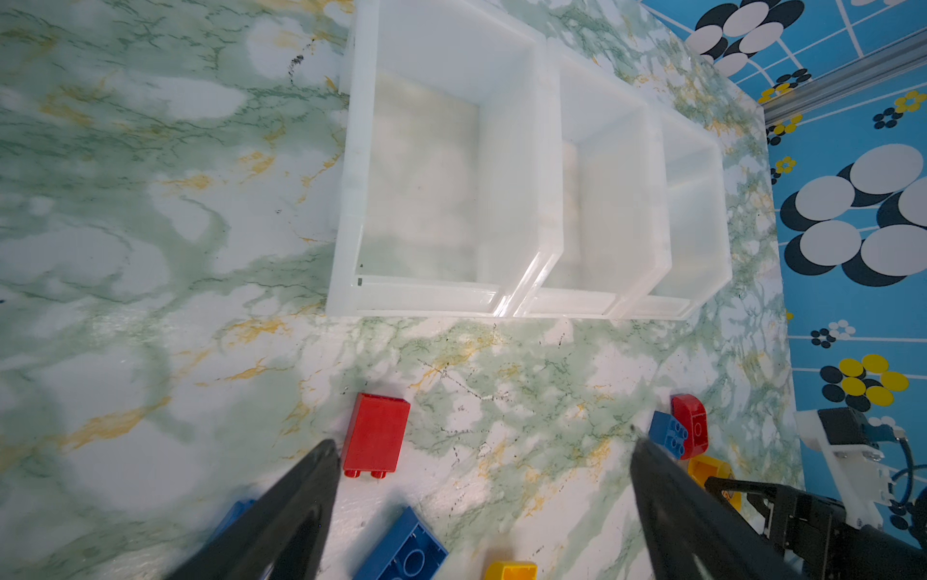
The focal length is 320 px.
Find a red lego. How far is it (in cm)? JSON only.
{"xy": [381, 413], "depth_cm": 20.2}
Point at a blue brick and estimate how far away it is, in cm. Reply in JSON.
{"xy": [410, 554], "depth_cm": 19.4}
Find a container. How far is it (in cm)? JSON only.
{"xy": [449, 220], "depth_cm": 25.5}
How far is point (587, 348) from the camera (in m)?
0.320
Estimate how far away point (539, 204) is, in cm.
20.4
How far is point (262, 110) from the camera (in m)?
0.199
